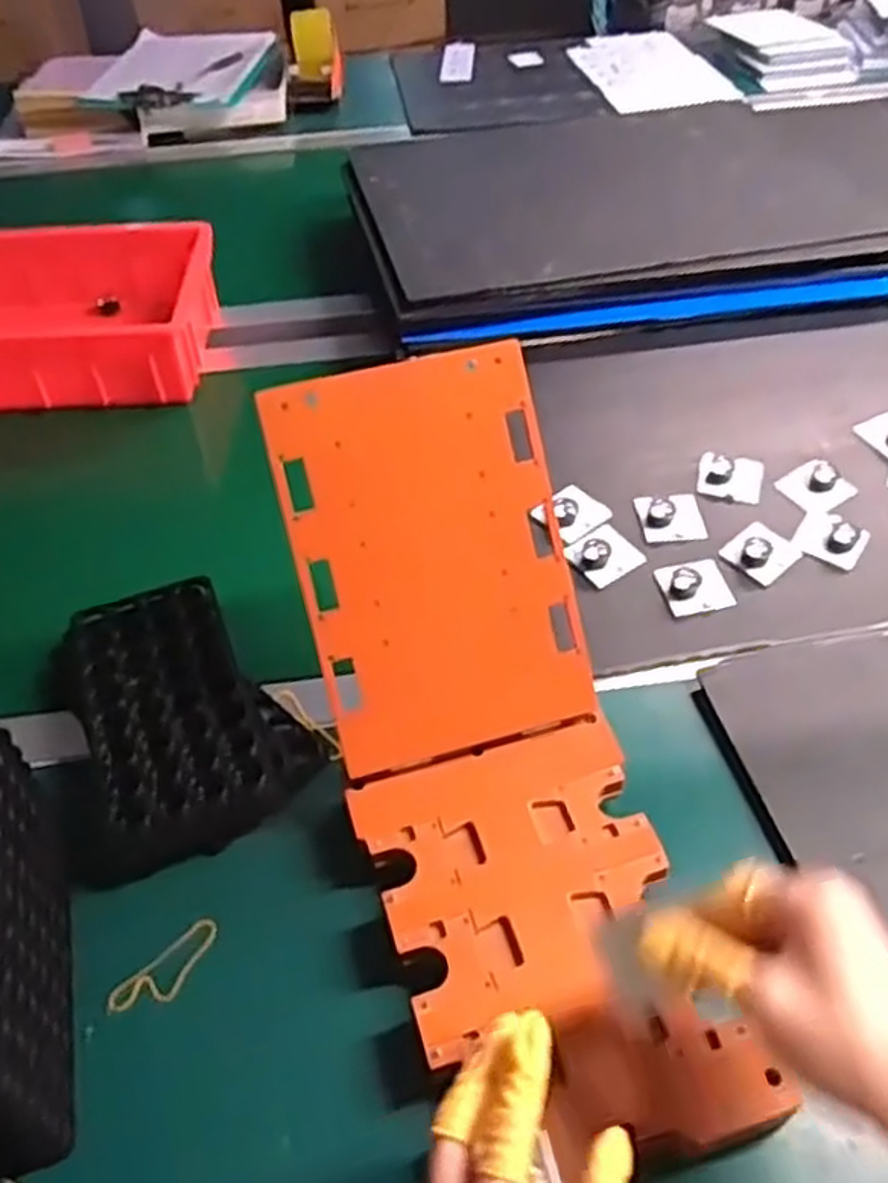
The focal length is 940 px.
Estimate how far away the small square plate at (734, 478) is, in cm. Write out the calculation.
Opposite edges: (697, 473), (762, 483)
Real size ≈ 5.5 cm
Size in pixels = √((762 − 697)² + (483 − 473)²) = 66 px
Distance from the camera = focal length × real size ÷ size in pixels = 940 × 5.5 ÷ 66 = 78.3 cm
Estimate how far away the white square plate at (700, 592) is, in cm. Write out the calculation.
Opposite edges: (661, 594), (727, 582)
Real size ≈ 5.0 cm
Size in pixels = √((727 − 661)² + (594 − 582)²) = 67 px
Distance from the camera = focal length × real size ÷ size in pixels = 940 × 5.0 ÷ 67 = 70.1 cm
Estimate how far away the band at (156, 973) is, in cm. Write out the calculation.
Opposite edges: (108, 1015), (218, 927)
Real size ≈ 8.1 cm
Size in pixels = √((218 − 108)² + (1015 − 927)²) = 141 px
Distance from the camera = focal length × real size ÷ size in pixels = 940 × 8.1 ÷ 141 = 54.0 cm
